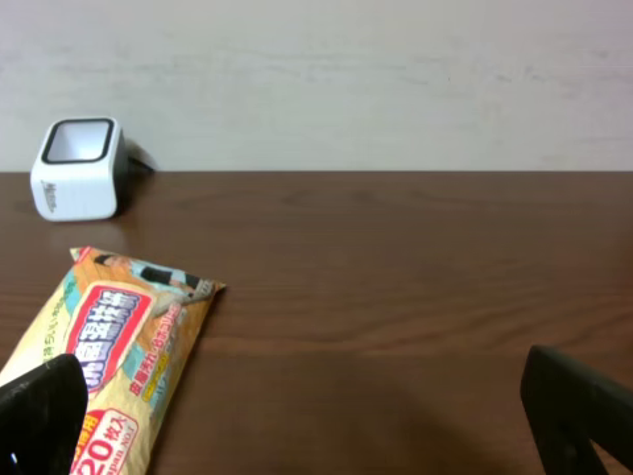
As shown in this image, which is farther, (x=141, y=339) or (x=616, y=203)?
(x=616, y=203)

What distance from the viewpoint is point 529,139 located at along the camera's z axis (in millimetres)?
605

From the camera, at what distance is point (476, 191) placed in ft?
1.808

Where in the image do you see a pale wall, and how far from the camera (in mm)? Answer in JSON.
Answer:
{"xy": [408, 79], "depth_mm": 554}

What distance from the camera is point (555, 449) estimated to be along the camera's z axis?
86mm

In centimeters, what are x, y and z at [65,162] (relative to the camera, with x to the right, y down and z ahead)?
(-27.5, -8.2, 45.3)

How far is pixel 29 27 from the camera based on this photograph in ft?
1.629

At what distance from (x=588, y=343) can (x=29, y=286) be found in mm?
466

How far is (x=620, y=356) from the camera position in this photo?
1.042 feet

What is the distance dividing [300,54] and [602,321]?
426 mm

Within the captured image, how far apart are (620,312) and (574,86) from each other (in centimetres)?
34.5

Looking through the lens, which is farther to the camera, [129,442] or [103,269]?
[103,269]

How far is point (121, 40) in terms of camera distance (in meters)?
0.510

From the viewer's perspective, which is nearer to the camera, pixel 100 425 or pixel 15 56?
pixel 100 425

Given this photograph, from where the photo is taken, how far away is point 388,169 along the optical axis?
0.616 meters

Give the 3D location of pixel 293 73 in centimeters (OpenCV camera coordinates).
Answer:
(-3.0, -20.9, 54.2)

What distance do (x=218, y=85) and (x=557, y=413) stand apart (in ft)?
1.780

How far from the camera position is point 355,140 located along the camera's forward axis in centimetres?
59.2
